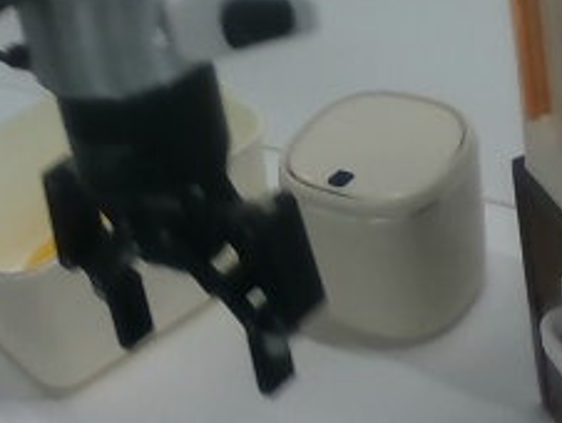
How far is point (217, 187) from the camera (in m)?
0.679
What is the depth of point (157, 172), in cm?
66.3
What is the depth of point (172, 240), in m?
0.689
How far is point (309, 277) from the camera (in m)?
0.682
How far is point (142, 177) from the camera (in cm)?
66.4
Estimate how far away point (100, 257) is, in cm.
73.7
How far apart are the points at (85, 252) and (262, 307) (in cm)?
11.4
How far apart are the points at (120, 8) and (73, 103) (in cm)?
6.6
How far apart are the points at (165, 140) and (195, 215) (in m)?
0.045
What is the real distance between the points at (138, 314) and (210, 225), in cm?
11.3
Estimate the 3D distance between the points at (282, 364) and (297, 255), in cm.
6.1
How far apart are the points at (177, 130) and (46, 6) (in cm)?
8.2
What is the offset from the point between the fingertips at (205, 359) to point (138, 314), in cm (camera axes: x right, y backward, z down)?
-3.4, -2.3, -1.9
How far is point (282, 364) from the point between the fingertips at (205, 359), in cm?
5.8
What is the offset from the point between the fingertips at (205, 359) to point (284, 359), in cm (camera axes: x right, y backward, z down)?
3.6, 4.5, -0.8
